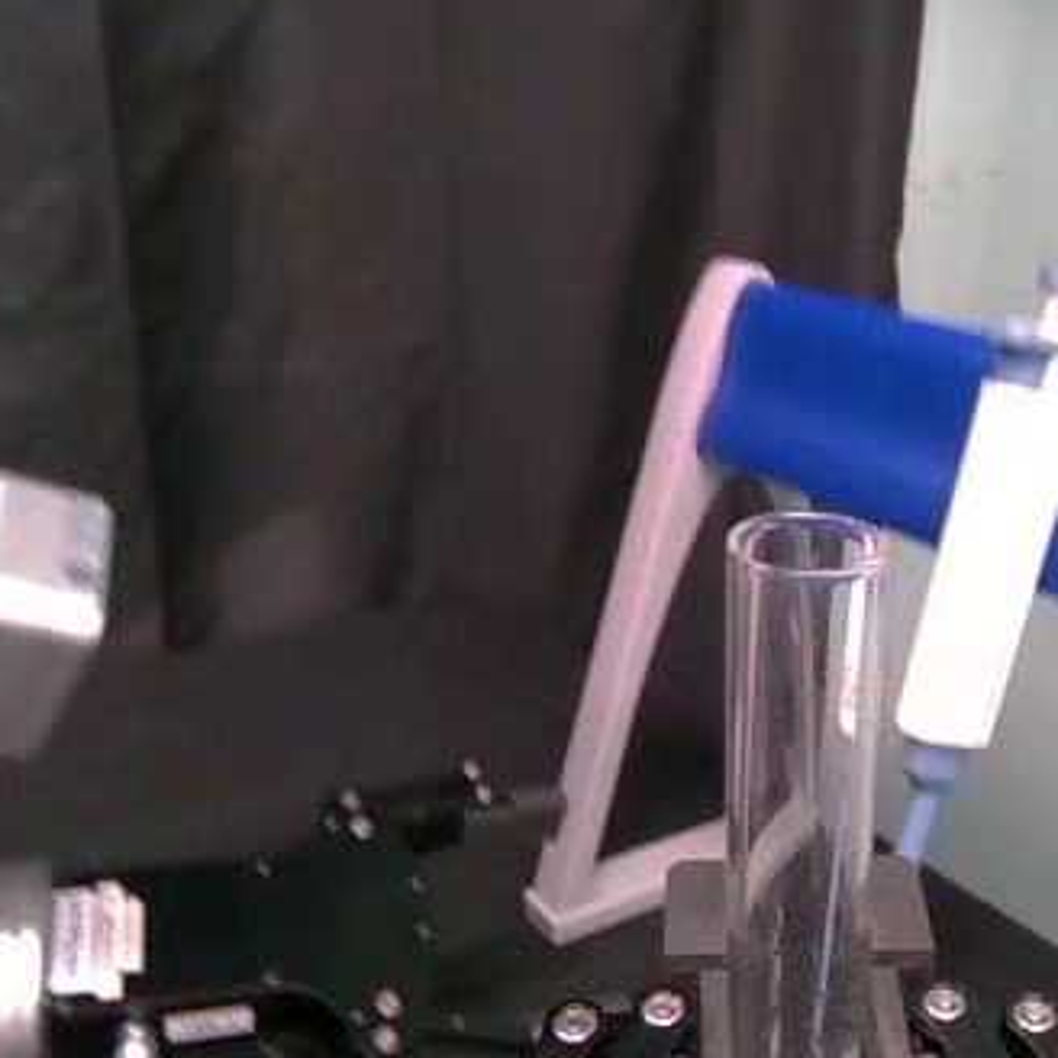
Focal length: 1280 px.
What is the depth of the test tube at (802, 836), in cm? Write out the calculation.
True span: about 1.5 cm
Edges: (729, 835), (867, 838)
Span in the image = sqrt((867 - 729)^2 + (838 - 835)^2) = 138 px
Depth = focal length * true span / span in the image = 1280 * 1.5 / 138 = 13.9 cm
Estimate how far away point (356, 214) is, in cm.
73.6
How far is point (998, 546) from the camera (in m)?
0.351
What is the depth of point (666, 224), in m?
0.821
